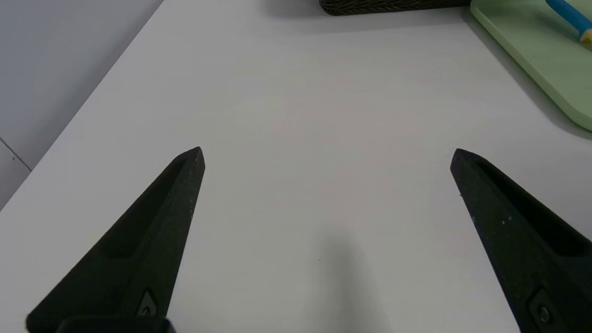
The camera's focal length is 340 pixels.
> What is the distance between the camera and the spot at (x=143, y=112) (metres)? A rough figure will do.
0.32m
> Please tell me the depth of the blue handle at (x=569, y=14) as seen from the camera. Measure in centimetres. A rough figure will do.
34cm
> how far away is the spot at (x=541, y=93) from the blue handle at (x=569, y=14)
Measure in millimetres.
137mm
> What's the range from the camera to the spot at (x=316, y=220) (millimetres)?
216mm
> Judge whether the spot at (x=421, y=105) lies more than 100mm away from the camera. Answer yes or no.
Yes
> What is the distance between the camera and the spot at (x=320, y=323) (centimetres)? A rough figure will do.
17cm
